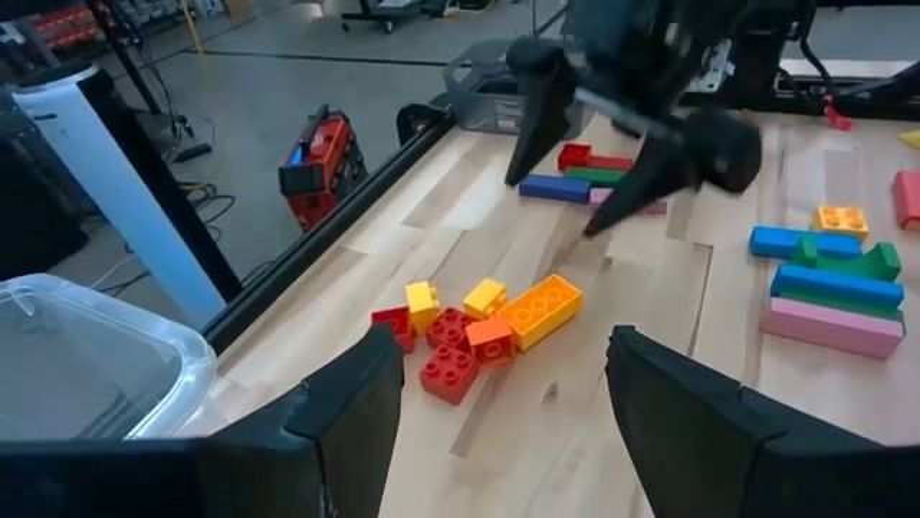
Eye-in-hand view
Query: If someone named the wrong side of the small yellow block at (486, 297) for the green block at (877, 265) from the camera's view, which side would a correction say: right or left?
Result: Right
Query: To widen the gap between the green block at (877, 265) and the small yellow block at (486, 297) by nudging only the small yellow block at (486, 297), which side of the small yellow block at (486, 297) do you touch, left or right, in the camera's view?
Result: Right
